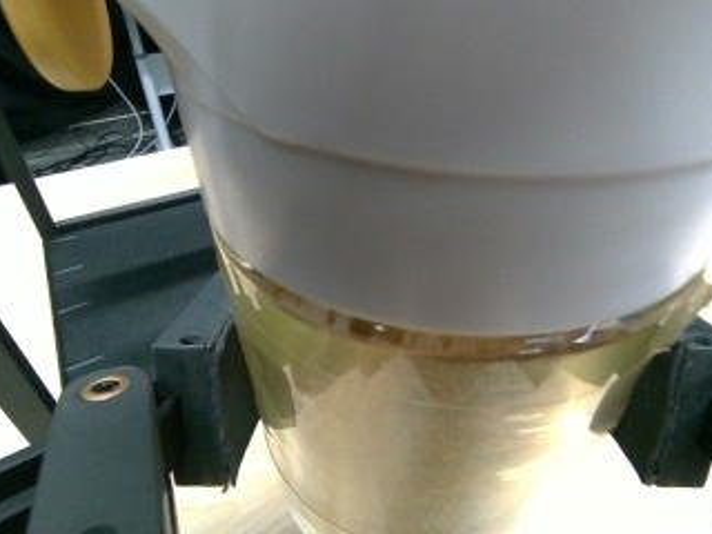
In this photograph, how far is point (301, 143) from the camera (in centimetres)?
4.4

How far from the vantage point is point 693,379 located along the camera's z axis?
6.9 centimetres

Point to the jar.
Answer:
(443,443)

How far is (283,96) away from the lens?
1.66 inches

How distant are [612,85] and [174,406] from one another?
0.224 feet

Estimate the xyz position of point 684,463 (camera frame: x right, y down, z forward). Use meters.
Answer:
(0.052, 0.031, 0.074)

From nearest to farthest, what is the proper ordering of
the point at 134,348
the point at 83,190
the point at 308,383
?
1. the point at 308,383
2. the point at 134,348
3. the point at 83,190

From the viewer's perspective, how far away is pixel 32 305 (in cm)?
27.5

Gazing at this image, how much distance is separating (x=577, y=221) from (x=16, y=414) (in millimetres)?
171

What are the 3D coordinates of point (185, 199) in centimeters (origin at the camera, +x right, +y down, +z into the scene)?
(-11.5, -4.6, 33.4)

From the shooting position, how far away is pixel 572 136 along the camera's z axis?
3.8 centimetres

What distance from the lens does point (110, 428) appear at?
0.061 meters

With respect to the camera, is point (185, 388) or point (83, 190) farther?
point (83, 190)

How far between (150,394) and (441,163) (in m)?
0.051

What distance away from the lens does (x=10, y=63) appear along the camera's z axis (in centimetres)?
181.2

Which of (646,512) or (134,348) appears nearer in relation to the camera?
(646,512)

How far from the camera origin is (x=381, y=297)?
0.052m

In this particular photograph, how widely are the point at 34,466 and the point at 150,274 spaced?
21.2 centimetres
